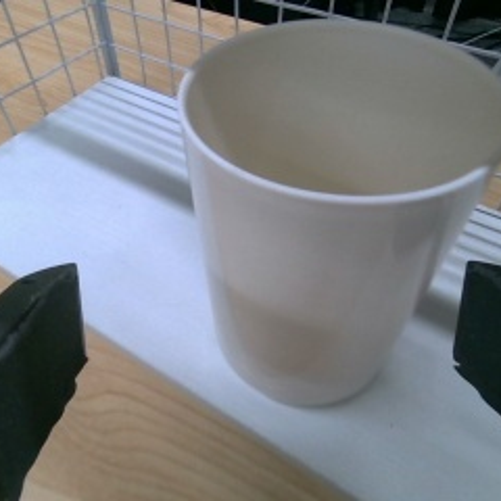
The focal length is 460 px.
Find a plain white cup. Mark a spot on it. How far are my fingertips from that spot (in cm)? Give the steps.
Where the fingertips would meet: pixel (264, 276), depth ≈ 11.2 cm
Plain white cup: pixel (347, 120), depth ≈ 13.8 cm
Forward = object depth - fingertip depth = 13.8 - 11.2 = 2.6 cm
Right of the fingertips ≈ 2.7 cm
Down from the fingertips ≈ -4.6 cm
Straight-line distance = sqrt(forward^2 + right^2 + down^2) = sqrt(2.6^2 + 2.7^2 + (-4.6)^2) = 5.9 cm
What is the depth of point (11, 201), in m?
0.234
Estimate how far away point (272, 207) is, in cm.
8.4
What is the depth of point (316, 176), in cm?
15.3
